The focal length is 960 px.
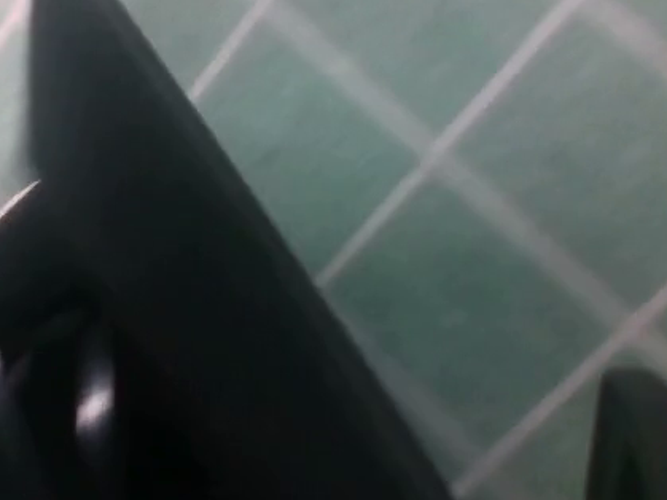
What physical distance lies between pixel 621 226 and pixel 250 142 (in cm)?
9.2

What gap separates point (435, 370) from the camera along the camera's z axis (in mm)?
225

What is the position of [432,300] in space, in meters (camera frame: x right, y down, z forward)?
(0.023, 0.012, 0.227)

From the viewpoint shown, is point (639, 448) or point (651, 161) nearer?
point (639, 448)

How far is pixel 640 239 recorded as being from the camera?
0.212 meters

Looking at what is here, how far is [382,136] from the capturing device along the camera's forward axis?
0.233m

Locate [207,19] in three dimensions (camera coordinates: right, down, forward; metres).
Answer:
(-0.032, -0.059, 0.250)

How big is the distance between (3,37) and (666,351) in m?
0.193

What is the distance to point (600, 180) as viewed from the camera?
0.706ft

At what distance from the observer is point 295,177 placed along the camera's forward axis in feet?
0.788

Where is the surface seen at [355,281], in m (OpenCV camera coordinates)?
(0.005, 0.008, 0.233)

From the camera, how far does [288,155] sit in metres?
0.241

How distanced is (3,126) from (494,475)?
163 millimetres

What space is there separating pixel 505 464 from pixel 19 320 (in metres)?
0.110

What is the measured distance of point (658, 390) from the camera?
0.111 meters

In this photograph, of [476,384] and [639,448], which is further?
[476,384]

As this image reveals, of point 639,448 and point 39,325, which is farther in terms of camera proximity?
point 39,325

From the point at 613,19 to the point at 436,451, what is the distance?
0.104 meters

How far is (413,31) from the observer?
232 mm

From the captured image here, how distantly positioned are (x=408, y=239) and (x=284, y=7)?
67 mm

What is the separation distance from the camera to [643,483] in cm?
9.3
